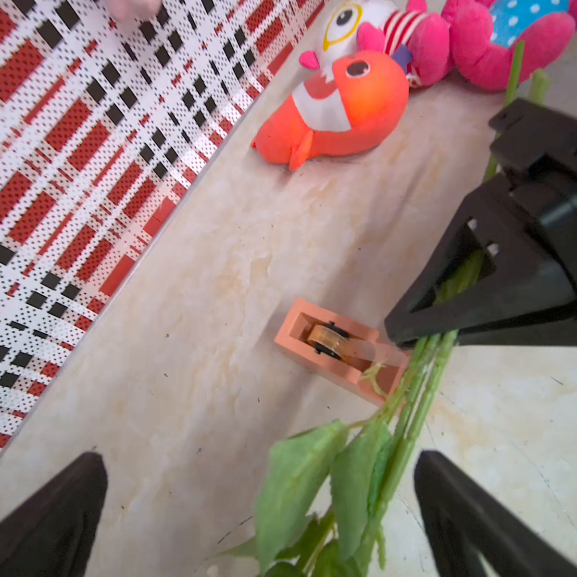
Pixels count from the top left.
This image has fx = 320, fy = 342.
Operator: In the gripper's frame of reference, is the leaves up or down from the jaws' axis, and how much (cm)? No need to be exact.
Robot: Down by 3 centimetres
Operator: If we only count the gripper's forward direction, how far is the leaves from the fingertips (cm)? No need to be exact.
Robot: 2 centimetres
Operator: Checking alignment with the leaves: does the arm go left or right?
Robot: Right
